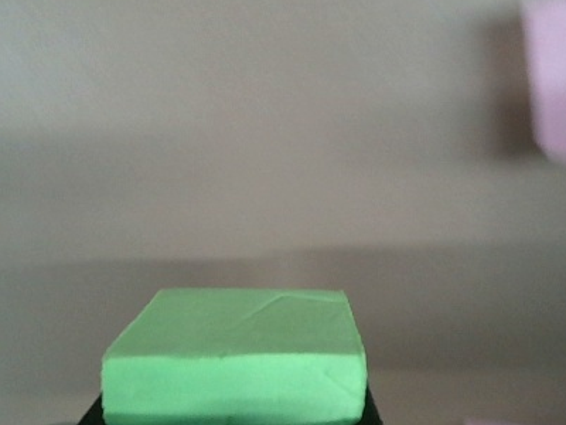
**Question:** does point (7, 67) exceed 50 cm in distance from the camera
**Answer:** no

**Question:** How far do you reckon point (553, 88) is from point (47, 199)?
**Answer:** 21.7 cm

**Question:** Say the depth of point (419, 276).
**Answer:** 25.1 cm

